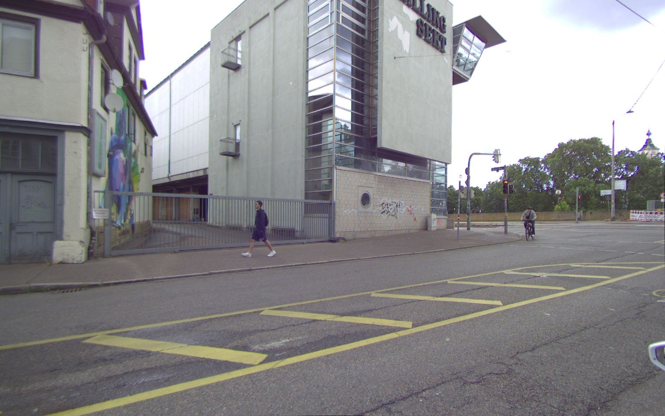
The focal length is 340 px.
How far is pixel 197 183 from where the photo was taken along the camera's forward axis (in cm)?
3985

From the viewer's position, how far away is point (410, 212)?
74.4ft

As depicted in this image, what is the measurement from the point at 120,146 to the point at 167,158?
25594 mm

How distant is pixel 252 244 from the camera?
454 inches

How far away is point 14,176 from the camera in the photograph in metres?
9.08

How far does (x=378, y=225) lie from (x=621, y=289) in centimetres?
1411

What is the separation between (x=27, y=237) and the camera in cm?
920

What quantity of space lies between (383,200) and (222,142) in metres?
13.3

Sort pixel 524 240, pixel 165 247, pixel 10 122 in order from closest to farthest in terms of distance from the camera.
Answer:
pixel 10 122
pixel 165 247
pixel 524 240

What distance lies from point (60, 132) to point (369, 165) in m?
14.3

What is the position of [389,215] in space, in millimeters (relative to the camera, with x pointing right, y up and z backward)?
(3334, -266, -20958)

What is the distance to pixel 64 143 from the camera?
932 centimetres

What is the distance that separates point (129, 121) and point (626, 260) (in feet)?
66.6

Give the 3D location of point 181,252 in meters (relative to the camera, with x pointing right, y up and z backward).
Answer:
(-5.05, -1.33, -11.22)

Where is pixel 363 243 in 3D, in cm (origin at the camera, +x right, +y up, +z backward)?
(127, -142, -1513)

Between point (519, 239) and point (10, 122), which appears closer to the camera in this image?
point (10, 122)

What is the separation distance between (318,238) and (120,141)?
9.78 metres

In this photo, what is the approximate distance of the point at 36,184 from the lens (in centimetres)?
931

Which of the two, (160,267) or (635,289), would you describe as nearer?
(635,289)

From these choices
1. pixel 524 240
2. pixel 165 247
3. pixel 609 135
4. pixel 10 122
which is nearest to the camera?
pixel 10 122

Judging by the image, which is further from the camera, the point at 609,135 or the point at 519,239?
the point at 609,135

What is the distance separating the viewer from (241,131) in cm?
2401

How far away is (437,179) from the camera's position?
25.2 m
